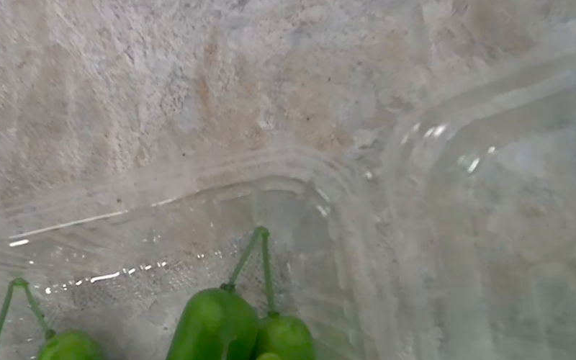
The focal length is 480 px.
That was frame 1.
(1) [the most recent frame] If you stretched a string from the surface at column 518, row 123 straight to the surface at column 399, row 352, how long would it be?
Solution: The direct distance between the surface at column 518, row 123 and the surface at column 399, row 352 works out to 0.079 m.
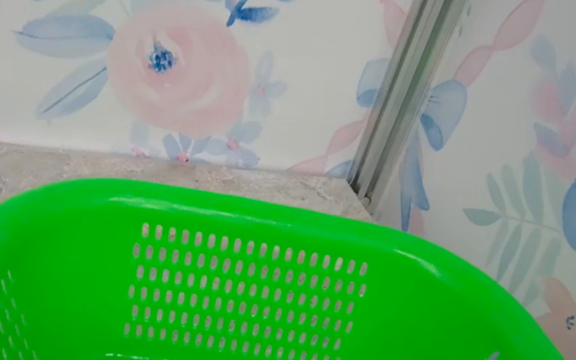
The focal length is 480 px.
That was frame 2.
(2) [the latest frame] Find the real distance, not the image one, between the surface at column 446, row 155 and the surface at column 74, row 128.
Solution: The surface at column 446, row 155 and the surface at column 74, row 128 sit about 0.372 m from each other.
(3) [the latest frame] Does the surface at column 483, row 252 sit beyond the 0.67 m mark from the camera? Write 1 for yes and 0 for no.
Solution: 0
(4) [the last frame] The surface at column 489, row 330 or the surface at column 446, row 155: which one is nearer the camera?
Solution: Of the surface at column 489, row 330 and the surface at column 446, row 155, the one in front from the camera's view is the surface at column 489, row 330.
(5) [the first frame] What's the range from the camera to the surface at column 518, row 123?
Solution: The estimated depth of the surface at column 518, row 123 from the camera is 0.174 m.
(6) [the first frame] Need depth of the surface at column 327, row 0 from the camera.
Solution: The camera sees the surface at column 327, row 0 at a depth of 0.179 m.
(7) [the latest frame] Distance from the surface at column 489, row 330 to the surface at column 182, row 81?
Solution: The distance from the surface at column 182, row 81 to the surface at column 489, row 330 is 0.366 m.
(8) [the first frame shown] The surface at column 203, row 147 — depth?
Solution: In camera coordinates, the surface at column 203, row 147 has a depth of 0.170 m.
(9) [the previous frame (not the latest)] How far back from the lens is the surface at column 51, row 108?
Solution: The camera sees the surface at column 51, row 108 at a depth of 0.170 m.
